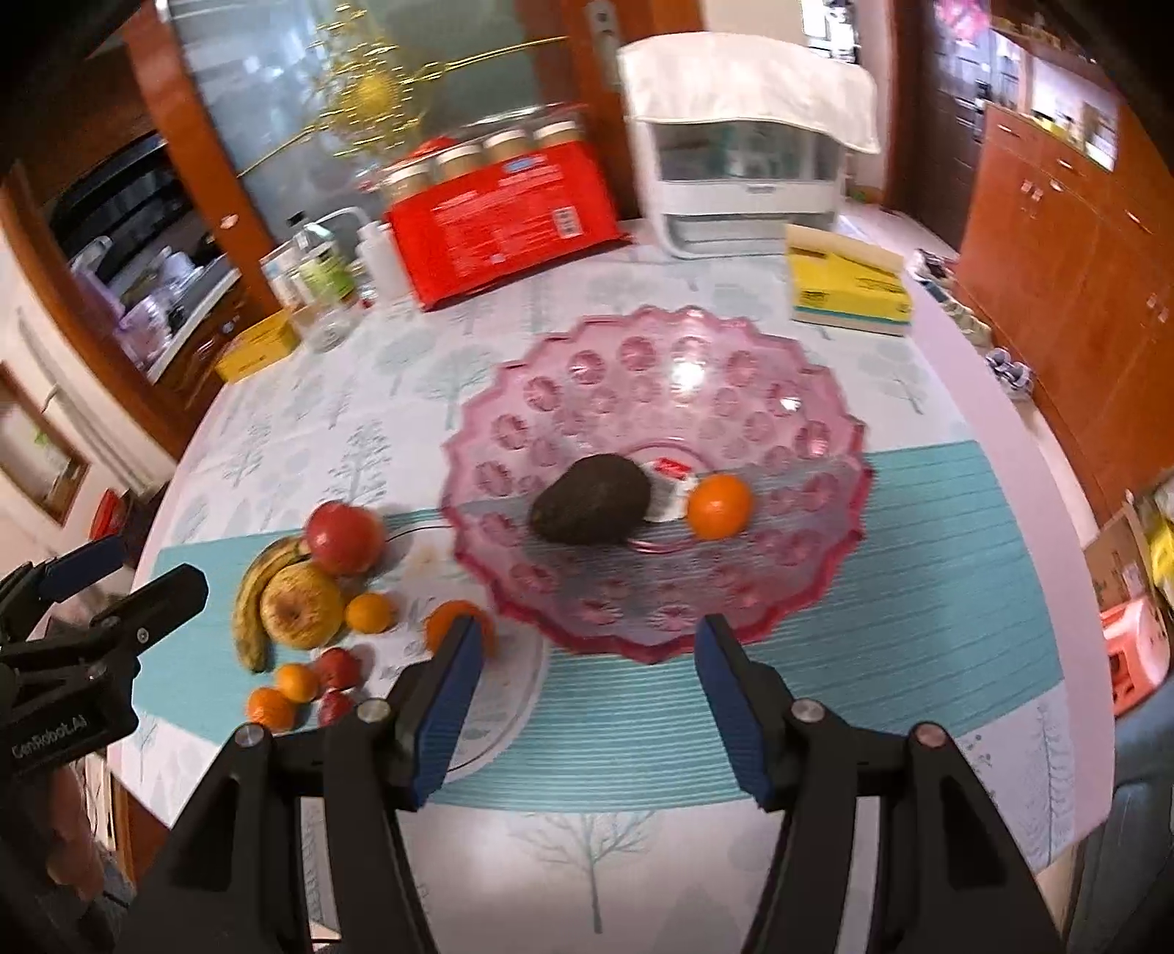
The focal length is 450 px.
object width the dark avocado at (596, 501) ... 3 in
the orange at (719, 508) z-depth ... 10 in
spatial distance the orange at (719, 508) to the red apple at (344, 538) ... 10 in
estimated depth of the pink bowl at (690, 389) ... 14 in
